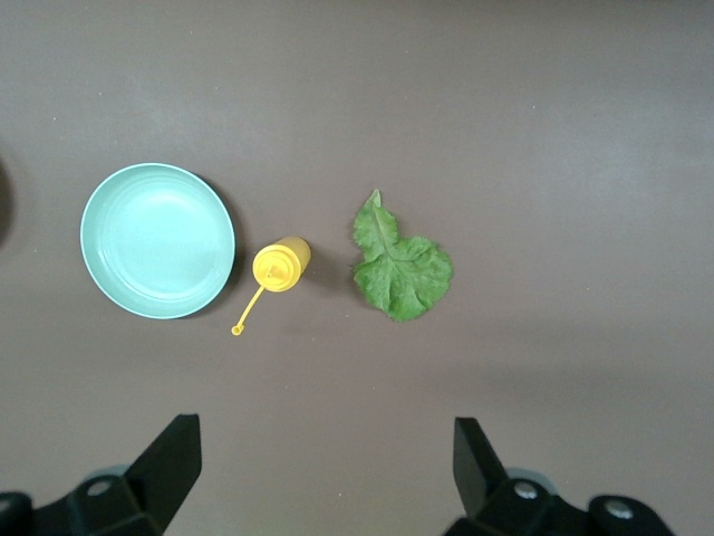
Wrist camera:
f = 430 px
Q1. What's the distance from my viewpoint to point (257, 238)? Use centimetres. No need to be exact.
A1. 57 centimetres

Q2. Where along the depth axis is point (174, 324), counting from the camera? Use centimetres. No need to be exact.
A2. 59 centimetres

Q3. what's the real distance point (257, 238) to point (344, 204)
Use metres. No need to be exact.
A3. 0.12 metres

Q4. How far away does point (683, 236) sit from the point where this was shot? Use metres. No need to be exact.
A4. 0.55 metres

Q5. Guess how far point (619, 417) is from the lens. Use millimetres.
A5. 596 millimetres

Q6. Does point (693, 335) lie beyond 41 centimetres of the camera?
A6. yep

